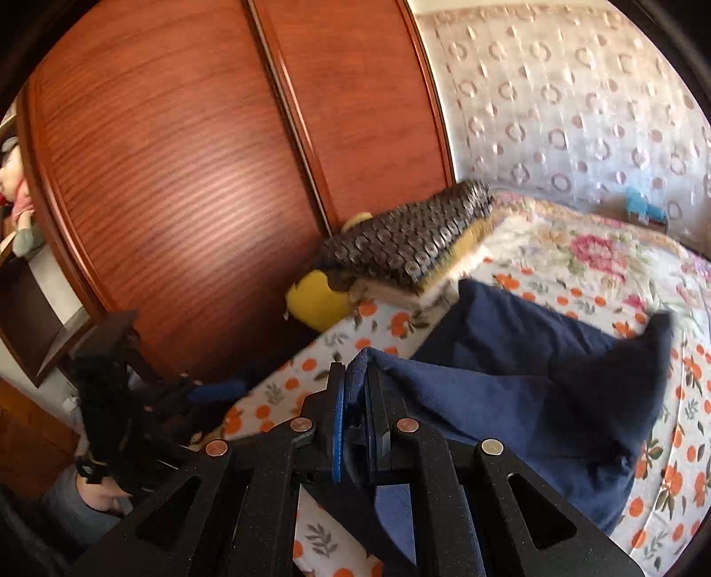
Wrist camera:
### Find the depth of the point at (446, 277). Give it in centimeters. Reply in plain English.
Around 33.0 centimetres.

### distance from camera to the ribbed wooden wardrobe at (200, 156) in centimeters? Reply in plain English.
That's 55.3 centimetres.

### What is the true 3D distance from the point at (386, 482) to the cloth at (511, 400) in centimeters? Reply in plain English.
Estimated: 15.6 centimetres.

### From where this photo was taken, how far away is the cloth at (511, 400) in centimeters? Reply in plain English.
About 17.5 centimetres.

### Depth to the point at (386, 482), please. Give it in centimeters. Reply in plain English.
Estimated at 6.7 centimetres.

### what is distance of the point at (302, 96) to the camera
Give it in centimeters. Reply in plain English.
About 63.4 centimetres from the camera.

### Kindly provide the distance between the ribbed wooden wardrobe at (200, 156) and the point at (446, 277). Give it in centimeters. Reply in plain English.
My estimate is 65.2 centimetres.

